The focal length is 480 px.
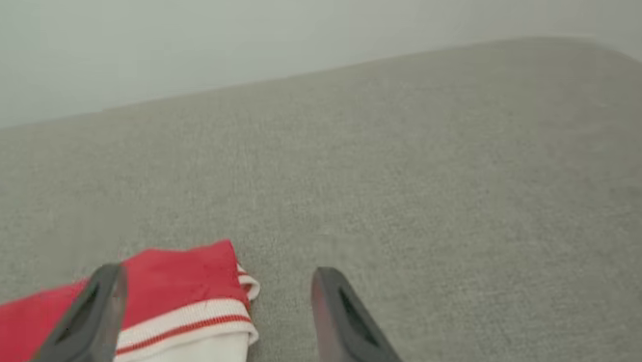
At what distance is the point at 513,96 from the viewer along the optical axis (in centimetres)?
36.3

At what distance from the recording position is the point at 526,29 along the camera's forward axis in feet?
2.184

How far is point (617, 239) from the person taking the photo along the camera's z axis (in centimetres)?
24.4

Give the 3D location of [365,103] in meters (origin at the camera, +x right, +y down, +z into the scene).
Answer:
(0.031, -0.055, 0.362)

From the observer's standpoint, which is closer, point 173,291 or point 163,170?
point 173,291

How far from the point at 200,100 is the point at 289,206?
174 mm

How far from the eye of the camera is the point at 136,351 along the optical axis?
0.164 m

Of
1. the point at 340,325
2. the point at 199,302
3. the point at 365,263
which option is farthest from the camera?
the point at 365,263

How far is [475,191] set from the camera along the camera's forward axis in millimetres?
271

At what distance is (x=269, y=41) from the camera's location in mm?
600

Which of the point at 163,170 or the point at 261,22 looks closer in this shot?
the point at 163,170

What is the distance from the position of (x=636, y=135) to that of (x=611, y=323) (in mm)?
158

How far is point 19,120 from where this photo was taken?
578 mm

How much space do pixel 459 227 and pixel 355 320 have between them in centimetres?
16.7

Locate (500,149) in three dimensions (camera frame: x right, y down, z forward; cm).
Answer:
(10.2, -1.8, 30.3)

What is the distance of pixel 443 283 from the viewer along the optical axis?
8.64 inches

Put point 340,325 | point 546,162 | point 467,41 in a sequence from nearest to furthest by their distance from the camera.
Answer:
point 340,325, point 546,162, point 467,41

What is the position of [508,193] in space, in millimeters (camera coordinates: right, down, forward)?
(95, 7, 270)

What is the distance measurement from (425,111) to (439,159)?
6.2cm

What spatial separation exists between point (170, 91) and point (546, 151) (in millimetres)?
452

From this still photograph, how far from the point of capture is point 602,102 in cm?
35.8

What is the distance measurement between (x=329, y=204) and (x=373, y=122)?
0.096 m

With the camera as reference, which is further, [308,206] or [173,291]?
[308,206]
